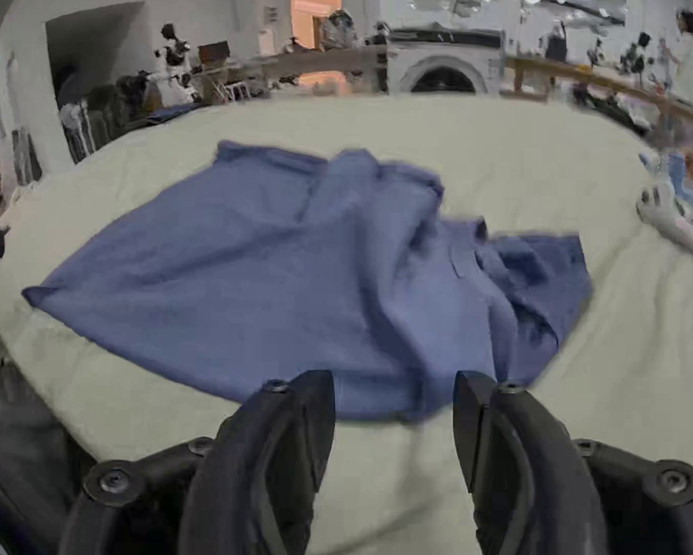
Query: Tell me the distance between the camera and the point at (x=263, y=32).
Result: It's about 176.2 inches away.
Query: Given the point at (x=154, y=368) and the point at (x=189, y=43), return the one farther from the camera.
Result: That would be the point at (x=189, y=43).
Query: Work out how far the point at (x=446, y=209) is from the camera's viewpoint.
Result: It's roughly 13.3 inches from the lens.
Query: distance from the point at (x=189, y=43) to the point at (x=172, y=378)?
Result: 243.2 inches or so.
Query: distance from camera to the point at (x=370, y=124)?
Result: Looks like 25.0 inches.
